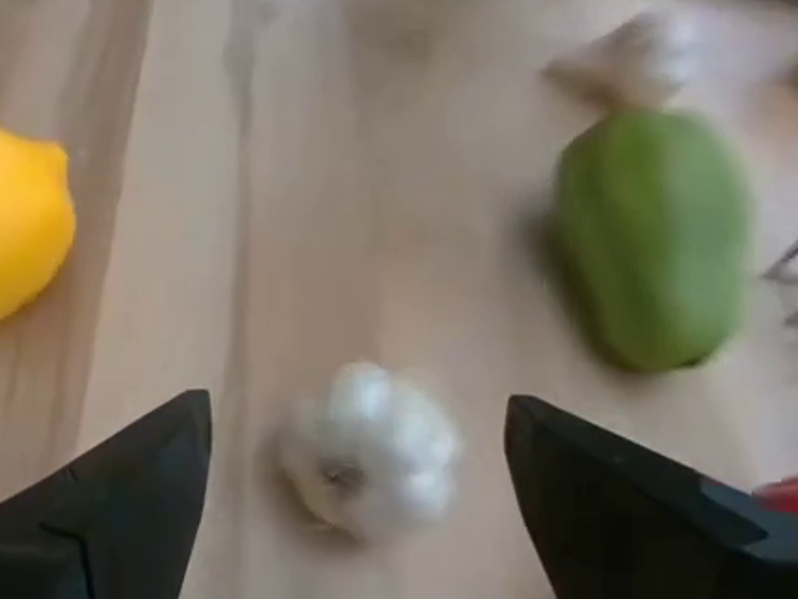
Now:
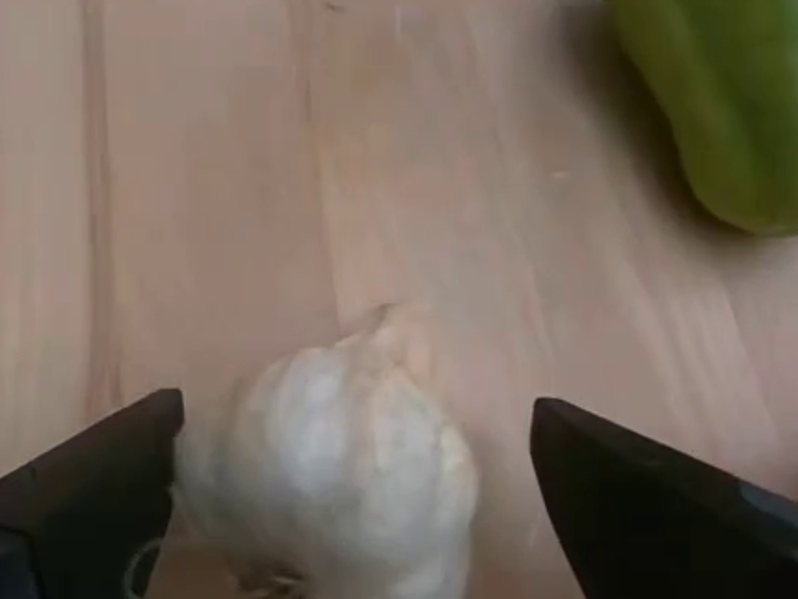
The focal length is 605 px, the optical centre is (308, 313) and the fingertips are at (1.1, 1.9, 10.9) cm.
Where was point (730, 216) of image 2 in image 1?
[625, 356]
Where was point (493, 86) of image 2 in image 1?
[484, 258]
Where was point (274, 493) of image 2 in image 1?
[350, 417]
